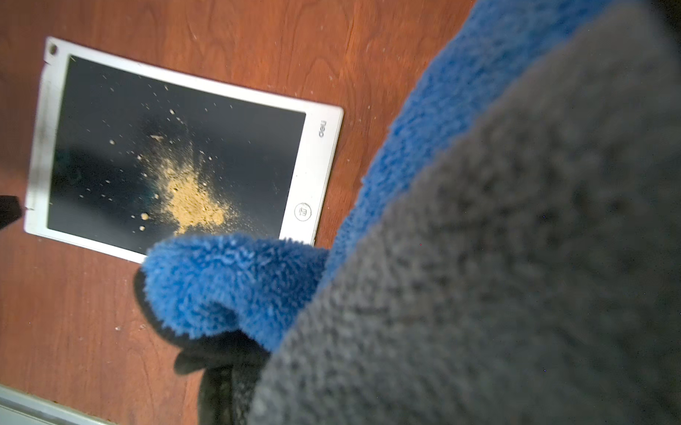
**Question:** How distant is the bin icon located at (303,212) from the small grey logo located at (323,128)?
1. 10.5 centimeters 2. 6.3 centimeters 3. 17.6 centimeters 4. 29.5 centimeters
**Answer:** 2

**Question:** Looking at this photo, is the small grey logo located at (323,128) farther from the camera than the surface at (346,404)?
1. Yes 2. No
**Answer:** 1

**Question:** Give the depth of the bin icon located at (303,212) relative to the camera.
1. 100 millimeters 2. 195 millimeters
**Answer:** 2

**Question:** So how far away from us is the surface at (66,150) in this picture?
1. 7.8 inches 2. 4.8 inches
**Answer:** 1

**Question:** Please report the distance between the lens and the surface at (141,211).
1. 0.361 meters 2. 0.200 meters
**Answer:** 2

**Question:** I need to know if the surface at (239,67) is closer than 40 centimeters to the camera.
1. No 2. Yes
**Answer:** 2

